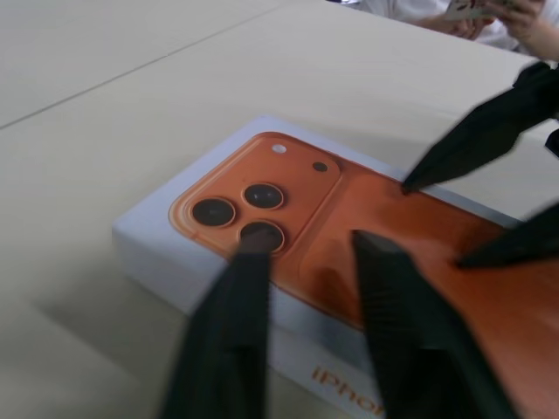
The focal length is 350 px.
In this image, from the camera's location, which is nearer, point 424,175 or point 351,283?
point 351,283

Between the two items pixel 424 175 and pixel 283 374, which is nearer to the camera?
pixel 283 374

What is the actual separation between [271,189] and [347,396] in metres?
0.07

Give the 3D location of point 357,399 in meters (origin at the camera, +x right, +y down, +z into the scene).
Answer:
(0.021, 0.051, 0.092)

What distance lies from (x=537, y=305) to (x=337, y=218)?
66 millimetres

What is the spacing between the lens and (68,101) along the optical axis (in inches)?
7.85

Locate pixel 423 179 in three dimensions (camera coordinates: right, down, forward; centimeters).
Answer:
(5.8, -1.2, 13.7)

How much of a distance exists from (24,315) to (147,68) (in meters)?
0.20

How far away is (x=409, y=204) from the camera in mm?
138

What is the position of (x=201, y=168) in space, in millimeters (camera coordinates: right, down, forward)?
(-30, -16, 134)

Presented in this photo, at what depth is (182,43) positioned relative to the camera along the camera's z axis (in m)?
0.29

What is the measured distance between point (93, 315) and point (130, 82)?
0.17 metres

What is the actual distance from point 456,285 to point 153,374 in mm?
95

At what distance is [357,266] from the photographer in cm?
9.6

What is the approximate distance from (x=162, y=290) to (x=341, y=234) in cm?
6.3

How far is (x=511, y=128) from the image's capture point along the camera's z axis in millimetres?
137

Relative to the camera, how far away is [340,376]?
0.09 meters

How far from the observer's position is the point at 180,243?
0.11 metres

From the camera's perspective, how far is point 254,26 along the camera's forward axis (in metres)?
0.36

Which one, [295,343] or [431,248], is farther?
[431,248]

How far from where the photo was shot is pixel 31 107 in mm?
189
